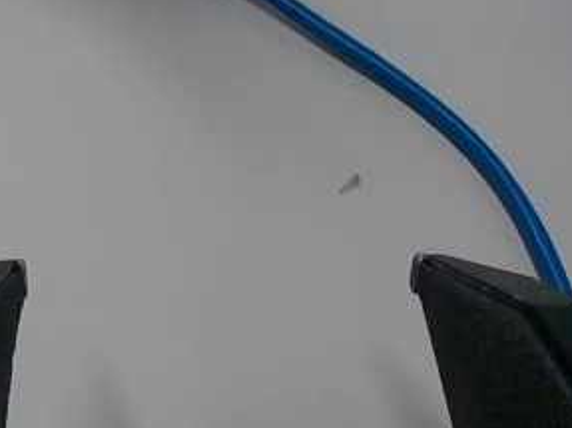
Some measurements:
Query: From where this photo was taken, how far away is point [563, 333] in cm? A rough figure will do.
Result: around 8 centimetres
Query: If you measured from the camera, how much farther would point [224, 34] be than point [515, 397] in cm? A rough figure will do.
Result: around 13 centimetres
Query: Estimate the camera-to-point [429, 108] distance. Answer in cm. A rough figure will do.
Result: around 20 centimetres
